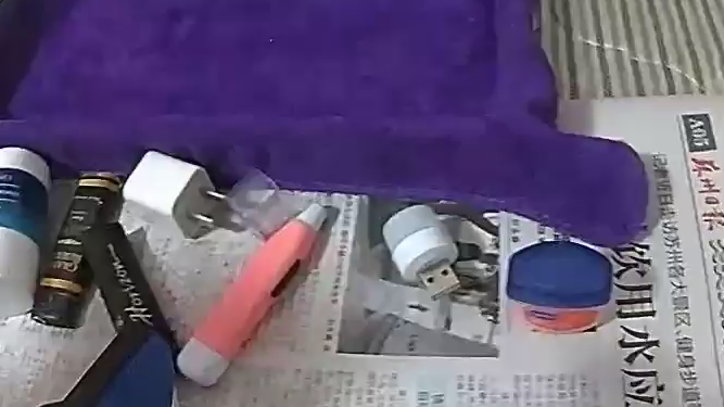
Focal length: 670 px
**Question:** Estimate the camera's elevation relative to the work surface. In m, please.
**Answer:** 0.229

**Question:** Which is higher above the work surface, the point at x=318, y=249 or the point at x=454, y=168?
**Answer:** point at x=454, y=168

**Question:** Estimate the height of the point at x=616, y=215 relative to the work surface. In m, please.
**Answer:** 0.017

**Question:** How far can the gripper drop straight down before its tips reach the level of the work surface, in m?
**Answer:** 0.107

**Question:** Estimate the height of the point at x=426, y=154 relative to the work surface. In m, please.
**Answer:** 0.027

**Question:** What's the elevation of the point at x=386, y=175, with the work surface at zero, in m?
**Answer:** 0.015

